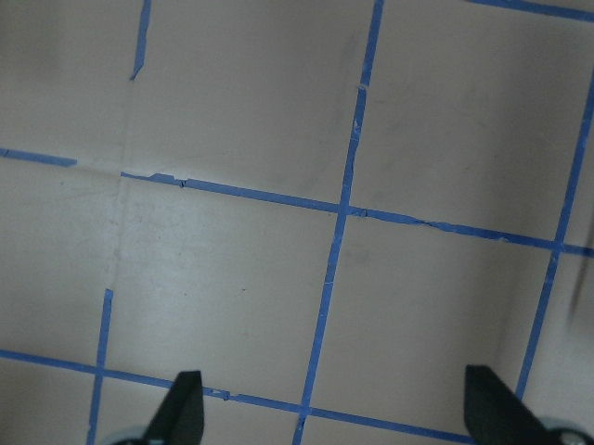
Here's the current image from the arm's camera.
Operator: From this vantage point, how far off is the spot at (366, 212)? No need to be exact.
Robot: approximately 19 inches
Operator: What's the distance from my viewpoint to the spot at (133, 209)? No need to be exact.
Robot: approximately 19 inches
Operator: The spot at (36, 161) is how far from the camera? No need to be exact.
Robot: approximately 19 inches
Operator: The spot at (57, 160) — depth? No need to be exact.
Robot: approximately 19 inches
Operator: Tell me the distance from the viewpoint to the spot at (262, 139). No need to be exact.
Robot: approximately 19 inches
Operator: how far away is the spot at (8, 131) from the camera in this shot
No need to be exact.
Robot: approximately 19 inches
